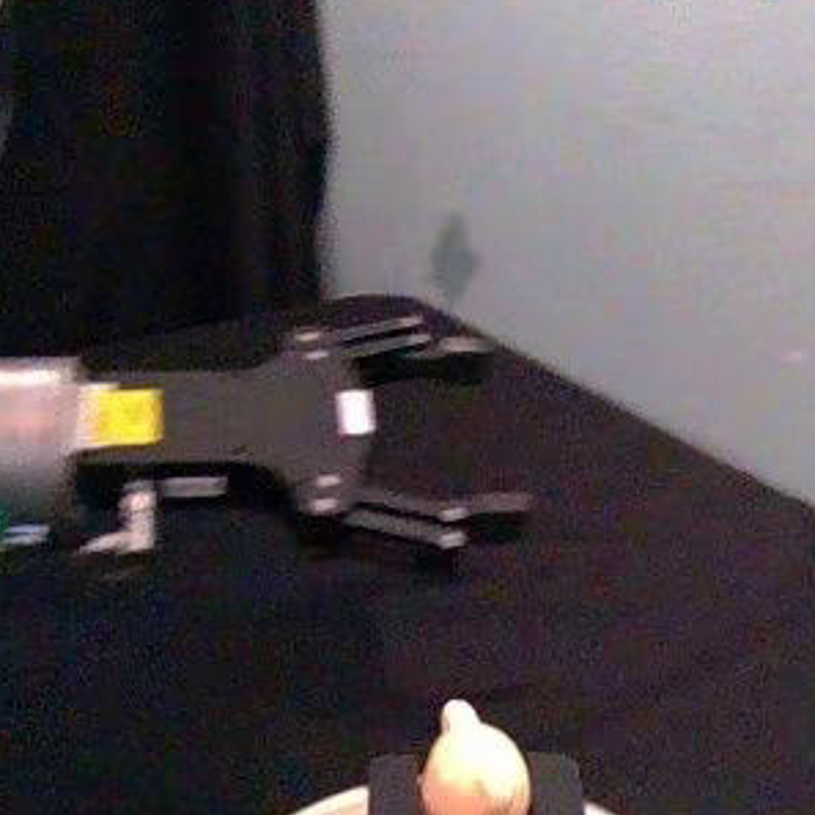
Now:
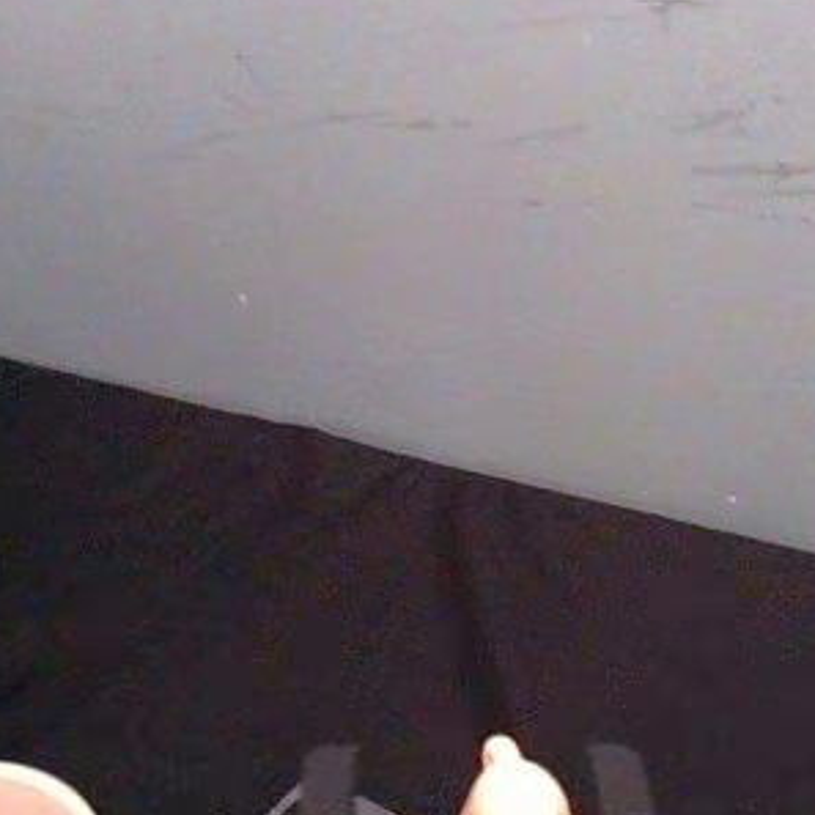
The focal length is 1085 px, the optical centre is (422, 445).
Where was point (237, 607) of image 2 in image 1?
[745, 691]
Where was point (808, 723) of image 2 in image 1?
out of view
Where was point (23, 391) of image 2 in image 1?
[505, 375]
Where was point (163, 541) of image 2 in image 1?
[659, 586]
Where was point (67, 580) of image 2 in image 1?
[556, 593]
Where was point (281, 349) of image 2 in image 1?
out of view
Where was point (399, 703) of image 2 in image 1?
out of view
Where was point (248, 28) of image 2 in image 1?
out of view
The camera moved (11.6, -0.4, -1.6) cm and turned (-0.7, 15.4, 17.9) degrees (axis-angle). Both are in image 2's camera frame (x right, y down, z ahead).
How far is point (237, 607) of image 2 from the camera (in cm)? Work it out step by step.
Same point in image 1: (745, 691)
Lens distortion: small
Corrected for the turn = (745, 691) rotated by (0.7, -15.4, -17.9) degrees = (502, 604)
Disparity in x = 502 − 237 = 265 px
Pixels from centre = 502 − 422 = 80 px
Depth = (focal length × move right − pixels from centre × move ahead) ÷ disparity = (1085 × 11.6 − 80 × (-1.6)) ÷ 265 = (12586 − (-128)) ÷ 265 = 12714 ÷ 265 = 48.0 cm
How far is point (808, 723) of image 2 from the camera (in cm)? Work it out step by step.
Same point in image 1: out of view, so can't triangulate
Depth by eye ≈ 36.3 cm
